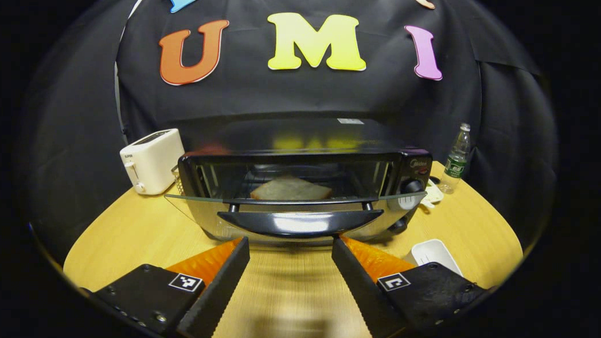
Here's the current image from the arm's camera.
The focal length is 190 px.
<question>Between the door handle at <300, 221> and the spot at pixel <219, 43>, which is at greater depth?</question>
<answer>The spot at pixel <219, 43> is the more distant one.</answer>
<question>Between the spot at pixel <293, 244> and the spot at pixel <229, 204>, which is at greater depth?</question>
<answer>The spot at pixel <293, 244> is the more distant one.</answer>
<question>Between the spot at pixel <387, 230> and the spot at pixel <175, 103>, which is at greater depth?</question>
<answer>The spot at pixel <175, 103> is the more distant one.</answer>
<question>Range to the spot at pixel <375, 118>? [cm]</question>
<answer>Somewhere near 55.9 centimetres.</answer>
<question>What's the z-distance of the spot at pixel <446, 117> from the camera? [cm]</question>
<answer>Depth: 55.7 centimetres.</answer>
